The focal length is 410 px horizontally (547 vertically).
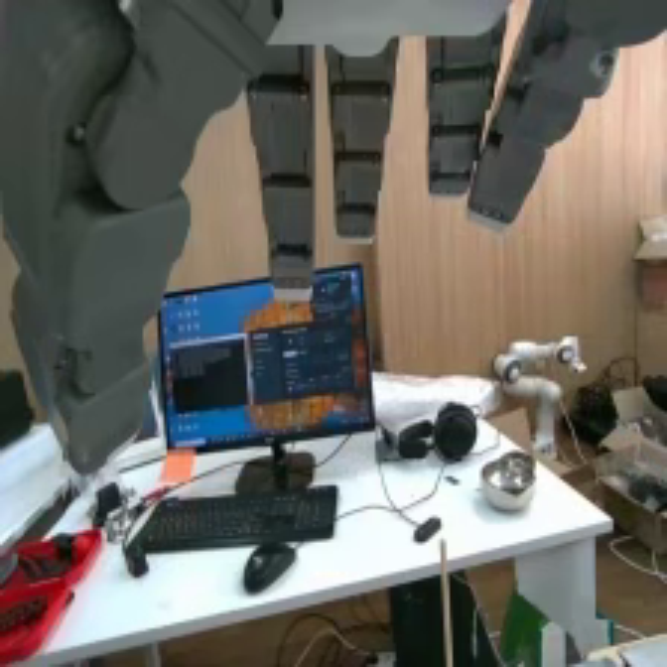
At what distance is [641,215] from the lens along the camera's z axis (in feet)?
9.342

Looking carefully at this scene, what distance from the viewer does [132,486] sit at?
44.73 inches

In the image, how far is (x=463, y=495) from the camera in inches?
34.99

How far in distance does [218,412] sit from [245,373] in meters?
0.102

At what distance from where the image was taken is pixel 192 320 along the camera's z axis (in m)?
1.052

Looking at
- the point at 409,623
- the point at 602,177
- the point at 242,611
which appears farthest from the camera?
the point at 602,177

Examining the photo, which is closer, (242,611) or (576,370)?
(242,611)

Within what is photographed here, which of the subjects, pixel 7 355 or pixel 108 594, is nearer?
pixel 108 594

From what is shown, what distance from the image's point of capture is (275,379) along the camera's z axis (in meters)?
1.041

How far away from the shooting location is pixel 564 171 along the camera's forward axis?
272.0 cm

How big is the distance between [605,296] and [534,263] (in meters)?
0.604

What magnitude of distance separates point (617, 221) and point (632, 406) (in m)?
1.061

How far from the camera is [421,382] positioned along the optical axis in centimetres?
120.5

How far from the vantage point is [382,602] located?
1721mm

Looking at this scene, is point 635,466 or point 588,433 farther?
point 588,433

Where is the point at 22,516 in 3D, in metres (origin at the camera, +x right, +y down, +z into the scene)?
(-0.817, 0.361, 1.048)

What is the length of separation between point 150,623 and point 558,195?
292.3 cm

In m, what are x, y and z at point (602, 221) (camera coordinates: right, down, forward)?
(1.834, -0.575, 2.799)

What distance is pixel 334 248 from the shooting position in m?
2.715

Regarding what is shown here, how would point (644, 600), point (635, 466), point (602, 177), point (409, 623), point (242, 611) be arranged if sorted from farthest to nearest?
point (602, 177), point (635, 466), point (644, 600), point (409, 623), point (242, 611)

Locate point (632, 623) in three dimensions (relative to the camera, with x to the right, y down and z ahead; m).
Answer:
(1.123, 0.838, 1.544)

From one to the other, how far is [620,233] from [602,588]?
6.378 feet

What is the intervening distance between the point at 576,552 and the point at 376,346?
1961 millimetres
